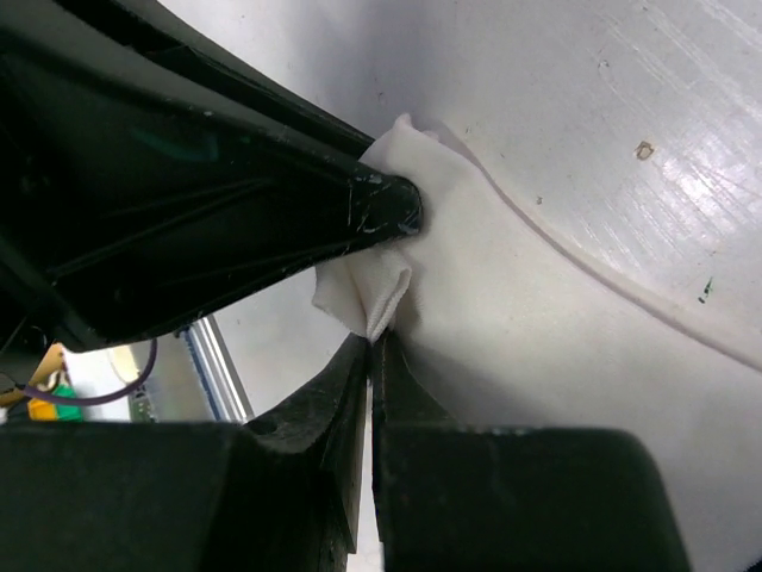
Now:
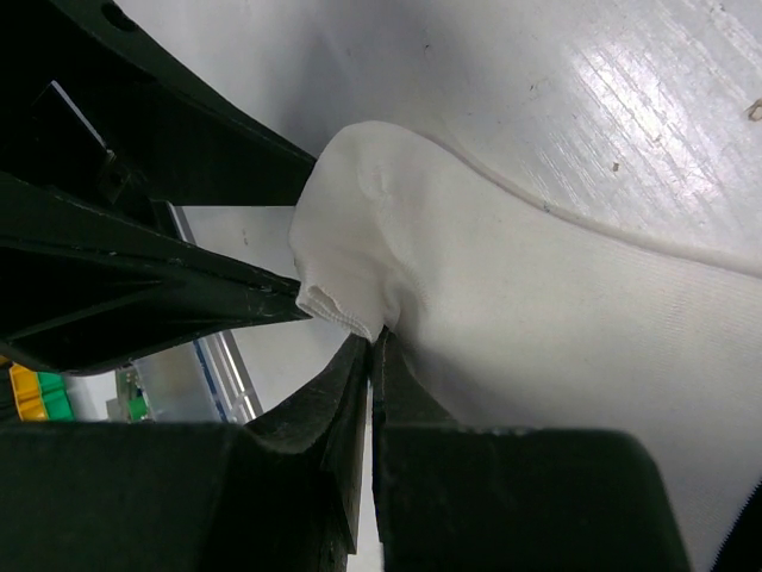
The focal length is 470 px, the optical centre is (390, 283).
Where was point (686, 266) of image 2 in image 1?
[603, 289]
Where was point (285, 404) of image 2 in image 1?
on the gripper
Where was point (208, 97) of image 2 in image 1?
moved
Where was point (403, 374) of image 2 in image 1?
on the gripper
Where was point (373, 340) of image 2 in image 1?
on the gripper
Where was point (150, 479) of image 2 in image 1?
on the gripper
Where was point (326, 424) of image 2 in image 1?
on the gripper
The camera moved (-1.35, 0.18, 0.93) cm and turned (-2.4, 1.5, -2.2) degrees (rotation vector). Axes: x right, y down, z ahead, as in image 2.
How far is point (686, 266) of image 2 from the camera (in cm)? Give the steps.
Match in image 1: (603, 289)
Lens distortion: small
Corrected for the turn = (603, 289) rotated by (2.4, -1.5, 2.2) degrees = (588, 277)
Disparity in x = 588 - 686 = -98 px
Pixels from centre = 588 - 390 = 198 px
Depth = (focal length * move right - pixels from centre * move ahead) / disparity = (470 * (-1.35) - 198 * 0.93) / (-98) = (-634.5 - 184.14) / (-98) = -818.64 / (-98) = 8.4 cm
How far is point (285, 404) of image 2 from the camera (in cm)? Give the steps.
Match in image 1: it moves with the camera, so can't triangulate
Estimated depth ~ 8.8 cm
